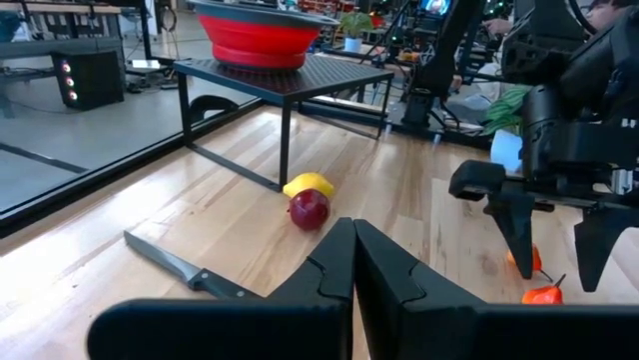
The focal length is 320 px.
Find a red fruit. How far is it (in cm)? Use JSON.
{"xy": [310, 206], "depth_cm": 36.7}
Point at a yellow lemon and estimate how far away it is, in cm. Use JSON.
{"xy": [310, 180], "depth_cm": 41.9}
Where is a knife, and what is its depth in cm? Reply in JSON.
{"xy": [203, 280], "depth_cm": 28.6}
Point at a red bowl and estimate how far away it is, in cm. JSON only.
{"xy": [261, 36], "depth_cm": 42.1}
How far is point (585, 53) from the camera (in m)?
0.293
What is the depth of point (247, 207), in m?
0.412
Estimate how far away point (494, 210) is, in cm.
33.6
